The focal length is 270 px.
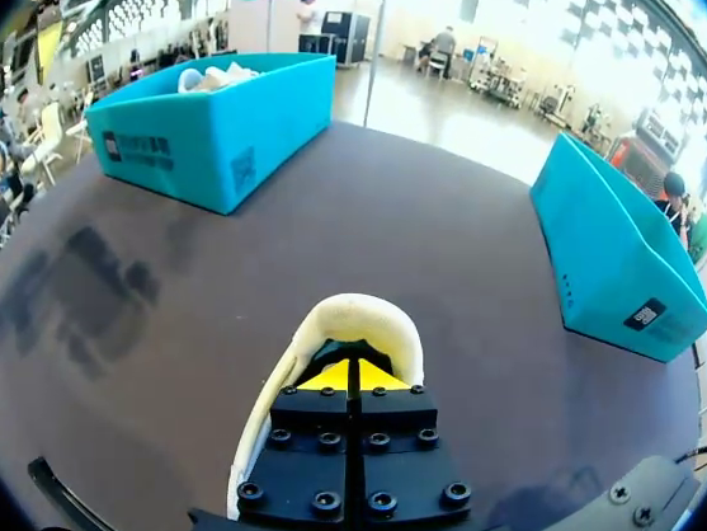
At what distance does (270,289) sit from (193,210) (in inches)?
6.24

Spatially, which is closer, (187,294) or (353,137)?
(187,294)

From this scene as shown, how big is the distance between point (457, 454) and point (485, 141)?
3534 millimetres

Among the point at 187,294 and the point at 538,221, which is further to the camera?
the point at 538,221

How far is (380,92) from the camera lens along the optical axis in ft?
11.632

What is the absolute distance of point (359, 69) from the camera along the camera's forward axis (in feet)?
15.454

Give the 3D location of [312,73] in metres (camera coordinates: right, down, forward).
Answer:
(-0.060, -0.282, 0.316)

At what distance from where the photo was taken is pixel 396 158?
40.5 cm

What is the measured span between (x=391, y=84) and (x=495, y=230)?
4912 mm

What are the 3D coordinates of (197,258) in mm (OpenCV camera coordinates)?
(-157, -7, 237)

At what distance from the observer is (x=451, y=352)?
20.8cm

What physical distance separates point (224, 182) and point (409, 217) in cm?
21.4

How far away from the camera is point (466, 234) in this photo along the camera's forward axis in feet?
1.007

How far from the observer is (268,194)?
309 mm

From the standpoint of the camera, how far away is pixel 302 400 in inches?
2.92

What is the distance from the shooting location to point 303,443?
0.201 ft

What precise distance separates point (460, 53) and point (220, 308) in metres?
7.317

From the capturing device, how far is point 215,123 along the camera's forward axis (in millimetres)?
195

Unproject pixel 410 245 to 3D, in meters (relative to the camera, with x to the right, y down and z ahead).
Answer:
(0.061, -0.021, 0.282)

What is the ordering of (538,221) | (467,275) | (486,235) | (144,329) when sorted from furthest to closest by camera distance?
(538,221)
(486,235)
(467,275)
(144,329)

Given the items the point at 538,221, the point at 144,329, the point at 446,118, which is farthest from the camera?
the point at 446,118

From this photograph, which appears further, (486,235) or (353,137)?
(353,137)

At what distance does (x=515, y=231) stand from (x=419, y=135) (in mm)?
2626
